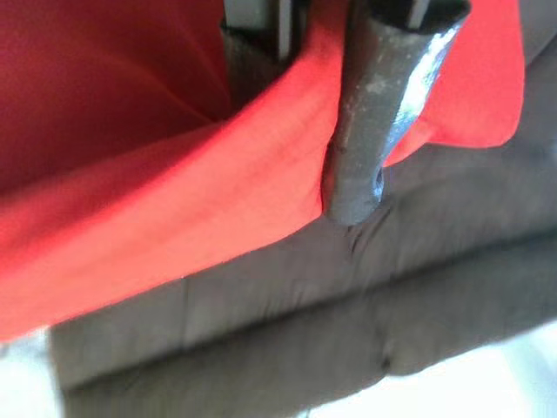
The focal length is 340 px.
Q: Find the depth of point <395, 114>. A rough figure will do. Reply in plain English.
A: The distance between the lens and point <395, 114> is 6 centimetres.
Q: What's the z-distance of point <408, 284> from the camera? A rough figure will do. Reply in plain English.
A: Point <408, 284> is at a depth of 84 centimetres.
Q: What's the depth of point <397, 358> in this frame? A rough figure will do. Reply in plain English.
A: Measured from the camera, point <397, 358> is 77 centimetres away.
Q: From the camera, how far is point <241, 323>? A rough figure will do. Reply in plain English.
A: The estimated depth of point <241, 323> from the camera is 79 centimetres.
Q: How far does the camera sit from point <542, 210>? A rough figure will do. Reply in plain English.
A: Point <542, 210> has a depth from the camera of 88 centimetres.
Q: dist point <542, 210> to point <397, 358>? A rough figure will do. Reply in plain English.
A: As the crow flies, point <542, 210> to point <397, 358> is 55 centimetres.
